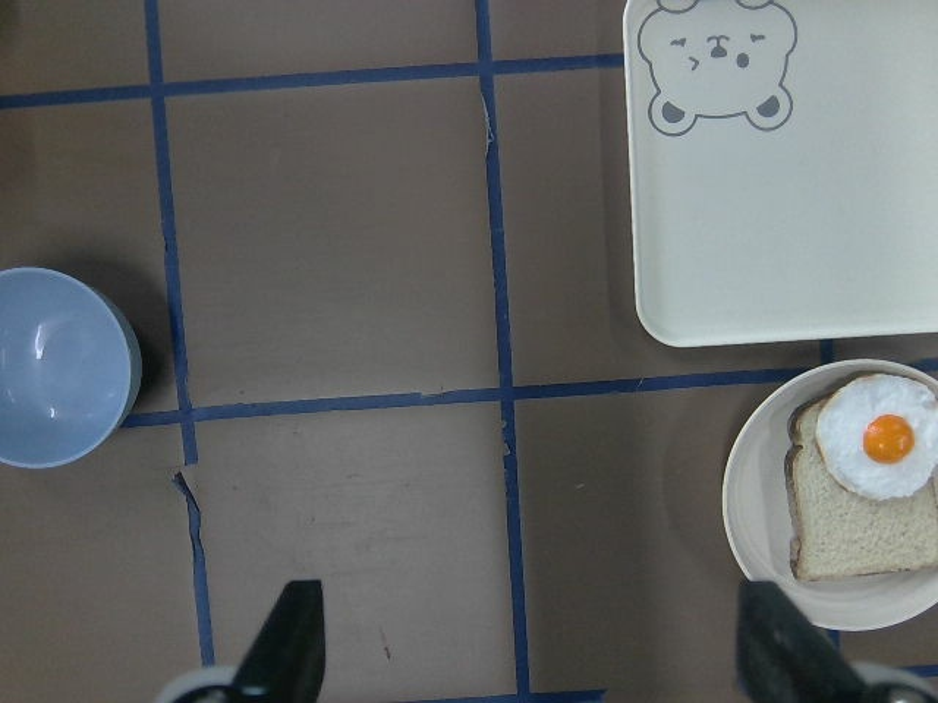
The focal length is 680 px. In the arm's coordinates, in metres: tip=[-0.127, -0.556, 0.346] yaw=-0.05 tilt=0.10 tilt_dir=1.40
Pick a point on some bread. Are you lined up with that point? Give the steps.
Bread: pixel (847, 533)
Where the gripper would land: (489, 423)
Offset right in the image: about 0.258 m
Offset up in the image: about -0.084 m
Image right, in the arm's axes = (cos(yaw), sin(yaw)) = (cos(-0.05), sin(-0.05)) = (0.999, -0.050)
Image up, in the arm's axes = (-sin(yaw), cos(yaw)) = (0.050, 0.999)
Move = offset right * image right + offset up * image up = 0.258 * (0.999, -0.050) + (-0.084) * (0.050, 0.999) = (0.254, -0.097) m
New position = tip + move = (-0.127, -0.556) + (0.254, -0.097) = (0.127, -0.653) m
Distance to move = sqrt(0.254^2 + (-0.097)^2) = 0.272 m
Lined up (within 0.02 m)? 0.272 >= 0.02, so no
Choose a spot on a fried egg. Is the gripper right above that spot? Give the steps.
Fried egg: pixel (877, 425)
Where the gripper would land: (489, 423)
Offset right in the image: about 0.274 m
Offset up in the image: about -0.005 m
Image right, in the arm's axes = (cos(yaw), sin(yaw)) = (cos(-0.05), sin(-0.05)) = (0.999, -0.050)
Image up, in the arm's axes = (-sin(yaw), cos(yaw)) = (0.050, 0.999)
Move = offset right * image right + offset up * image up = 0.274 * (0.999, -0.050) + (-0.005) * (0.050, 0.999) = (0.273, -0.019) m
New position = tip + move = (-0.127, -0.556) + (0.273, -0.019) = (0.146, -0.575) m
Distance to move = sqrt(0.273^2 + (-0.019)^2) = 0.274 m
Lined up (within 0.02 m)? 0.274 >= 0.02, so no
